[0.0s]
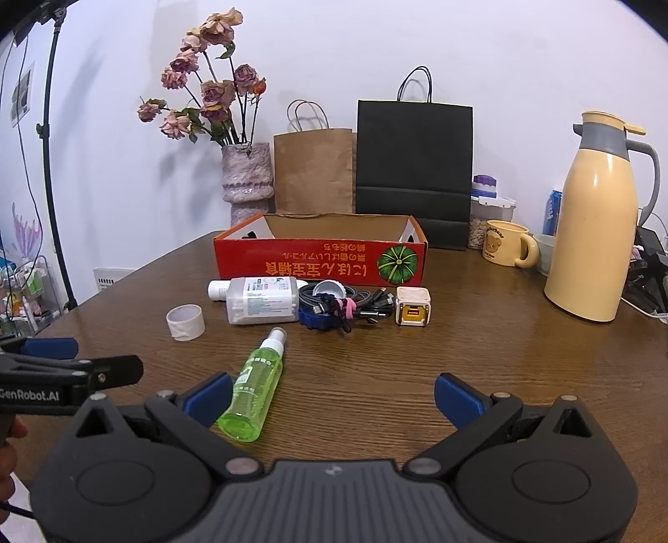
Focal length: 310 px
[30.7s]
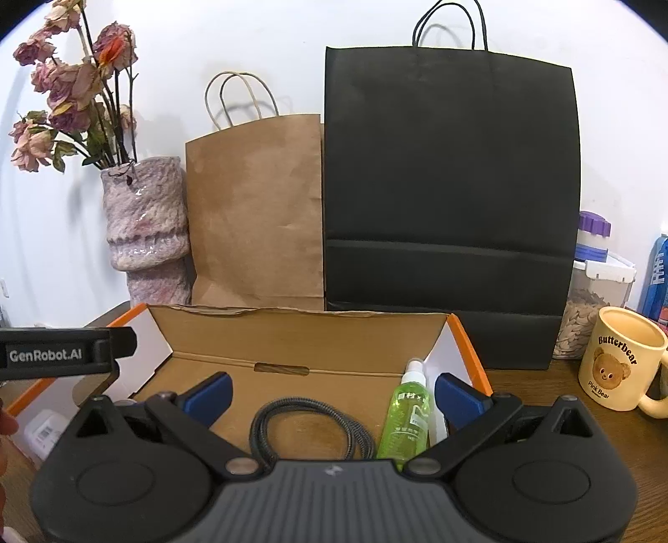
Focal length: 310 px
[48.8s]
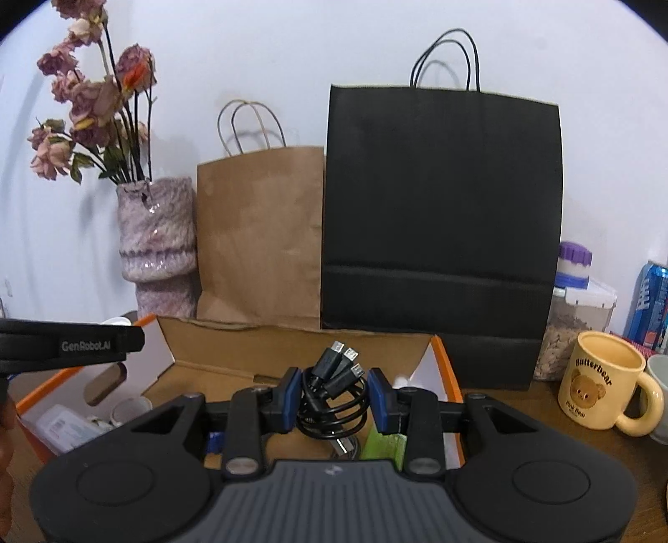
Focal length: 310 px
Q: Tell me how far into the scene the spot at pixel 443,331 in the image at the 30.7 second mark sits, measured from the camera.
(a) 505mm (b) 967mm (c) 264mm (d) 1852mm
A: (c) 264mm
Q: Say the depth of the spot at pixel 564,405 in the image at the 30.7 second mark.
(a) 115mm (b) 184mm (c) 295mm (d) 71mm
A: (d) 71mm
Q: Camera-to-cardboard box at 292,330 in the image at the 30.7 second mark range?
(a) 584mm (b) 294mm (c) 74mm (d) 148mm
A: (b) 294mm
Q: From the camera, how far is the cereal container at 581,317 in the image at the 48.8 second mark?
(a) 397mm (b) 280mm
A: (b) 280mm
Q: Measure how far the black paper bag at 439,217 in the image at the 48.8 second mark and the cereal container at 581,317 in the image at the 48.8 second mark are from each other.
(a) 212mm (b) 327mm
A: (a) 212mm
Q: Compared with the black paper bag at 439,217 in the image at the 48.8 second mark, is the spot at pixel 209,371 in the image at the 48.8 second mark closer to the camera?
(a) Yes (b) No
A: (b) No
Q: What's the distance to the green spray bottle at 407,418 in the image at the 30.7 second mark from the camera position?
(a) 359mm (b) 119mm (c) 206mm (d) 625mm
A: (c) 206mm
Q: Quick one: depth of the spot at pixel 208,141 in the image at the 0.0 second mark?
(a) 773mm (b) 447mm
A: (a) 773mm
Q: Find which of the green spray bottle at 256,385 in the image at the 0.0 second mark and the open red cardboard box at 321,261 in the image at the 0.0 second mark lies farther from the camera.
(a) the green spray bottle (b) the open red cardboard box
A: (b) the open red cardboard box
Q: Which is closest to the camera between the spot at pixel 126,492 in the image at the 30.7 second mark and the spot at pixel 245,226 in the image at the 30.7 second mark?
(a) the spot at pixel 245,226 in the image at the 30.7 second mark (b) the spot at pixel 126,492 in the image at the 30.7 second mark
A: (b) the spot at pixel 126,492 in the image at the 30.7 second mark
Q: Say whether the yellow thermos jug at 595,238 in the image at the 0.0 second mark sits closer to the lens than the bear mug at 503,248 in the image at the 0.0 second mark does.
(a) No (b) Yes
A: (b) Yes
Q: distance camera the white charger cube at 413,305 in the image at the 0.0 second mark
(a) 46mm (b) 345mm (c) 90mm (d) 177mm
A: (b) 345mm
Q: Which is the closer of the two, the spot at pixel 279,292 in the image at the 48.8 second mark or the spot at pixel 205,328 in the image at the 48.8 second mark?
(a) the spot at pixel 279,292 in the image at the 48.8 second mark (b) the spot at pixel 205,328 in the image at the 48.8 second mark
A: (b) the spot at pixel 205,328 in the image at the 48.8 second mark
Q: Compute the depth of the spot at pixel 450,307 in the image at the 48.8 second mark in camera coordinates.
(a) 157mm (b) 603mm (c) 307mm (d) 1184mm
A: (c) 307mm
